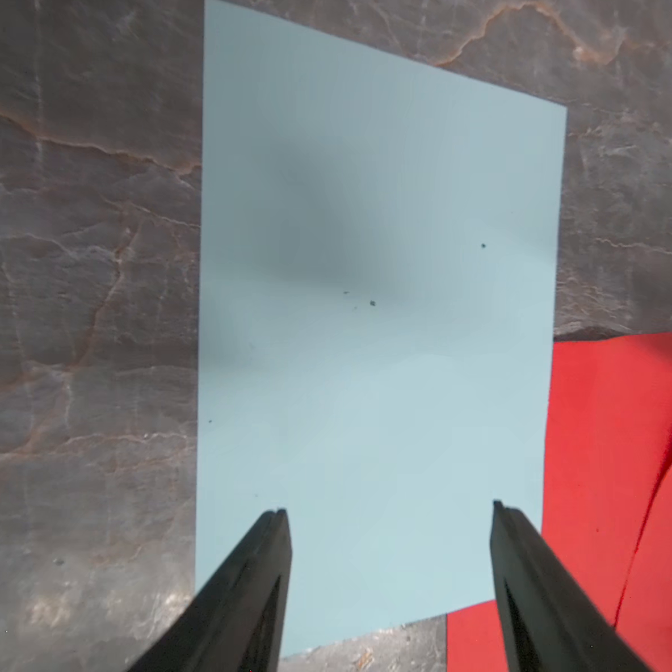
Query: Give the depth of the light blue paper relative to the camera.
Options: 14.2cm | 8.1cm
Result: 14.2cm
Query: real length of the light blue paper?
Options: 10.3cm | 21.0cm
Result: 21.0cm
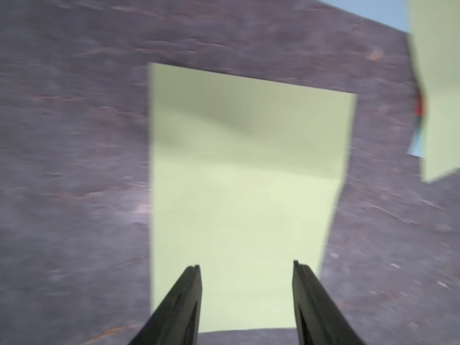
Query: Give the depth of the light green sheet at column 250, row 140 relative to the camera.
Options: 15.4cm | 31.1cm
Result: 15.4cm
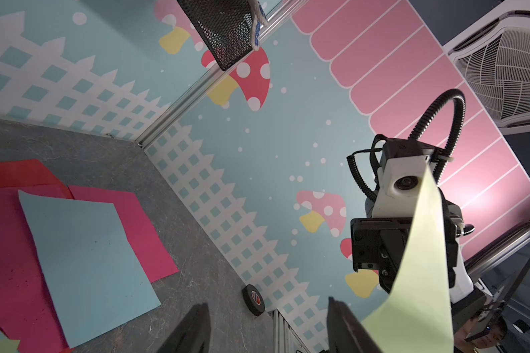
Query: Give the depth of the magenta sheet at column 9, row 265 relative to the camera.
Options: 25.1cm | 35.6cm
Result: 25.1cm
